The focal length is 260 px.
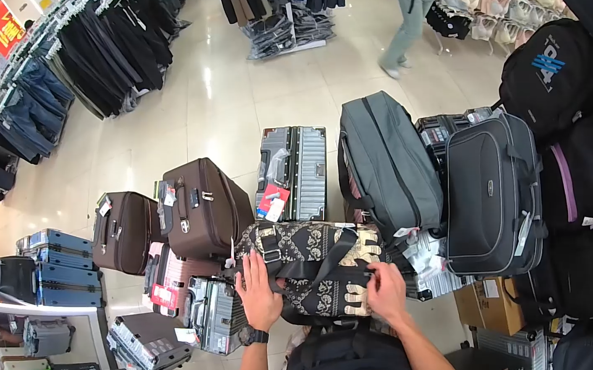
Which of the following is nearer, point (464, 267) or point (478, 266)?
point (478, 266)

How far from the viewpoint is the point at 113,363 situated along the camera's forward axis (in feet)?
4.014

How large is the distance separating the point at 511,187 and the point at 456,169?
0.240 meters

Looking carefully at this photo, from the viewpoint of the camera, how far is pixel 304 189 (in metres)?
0.980

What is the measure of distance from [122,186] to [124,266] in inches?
45.64

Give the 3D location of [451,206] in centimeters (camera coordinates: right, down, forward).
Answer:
(54.3, 6.9, 79.0)

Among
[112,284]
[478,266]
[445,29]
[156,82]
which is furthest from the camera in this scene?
[156,82]

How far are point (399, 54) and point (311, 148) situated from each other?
1466 mm

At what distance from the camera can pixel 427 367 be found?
0.368m

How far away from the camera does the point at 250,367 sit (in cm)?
42.6

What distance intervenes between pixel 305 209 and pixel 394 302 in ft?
1.740

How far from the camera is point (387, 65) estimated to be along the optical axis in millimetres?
1914

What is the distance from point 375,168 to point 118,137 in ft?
7.699

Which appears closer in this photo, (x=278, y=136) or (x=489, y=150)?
(x=489, y=150)

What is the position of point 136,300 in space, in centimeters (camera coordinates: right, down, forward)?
(-114.1, 78.4, 142.3)

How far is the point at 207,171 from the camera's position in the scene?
3.387 feet

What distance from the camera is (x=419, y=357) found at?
15.41 inches

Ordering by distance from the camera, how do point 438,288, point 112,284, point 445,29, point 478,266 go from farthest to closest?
1. point 445,29
2. point 112,284
3. point 438,288
4. point 478,266

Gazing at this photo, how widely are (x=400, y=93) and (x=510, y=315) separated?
1720mm

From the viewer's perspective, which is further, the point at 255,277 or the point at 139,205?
the point at 139,205

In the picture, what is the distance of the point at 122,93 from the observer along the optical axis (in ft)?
6.141

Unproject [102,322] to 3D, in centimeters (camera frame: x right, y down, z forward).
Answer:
(-148.5, 99.0, 132.2)

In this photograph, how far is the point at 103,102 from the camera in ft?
6.044
